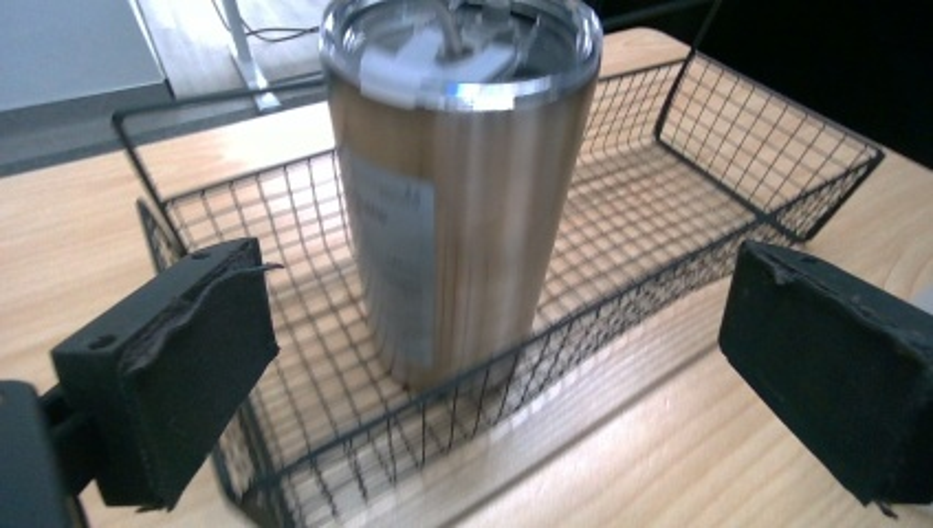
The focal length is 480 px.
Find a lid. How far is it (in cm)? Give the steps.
Location: (474, 53)
Endpoints: (322, 55), (599, 55)
Size in the image = 599 - 322 = 277 px
Actual size ≈ 8.0 cm
Distance = focal length · actual size / size in the image = 480 · 8.0 / 277 = 13.9 cm
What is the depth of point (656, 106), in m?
0.44
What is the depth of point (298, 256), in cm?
29.5
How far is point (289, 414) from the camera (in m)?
0.23
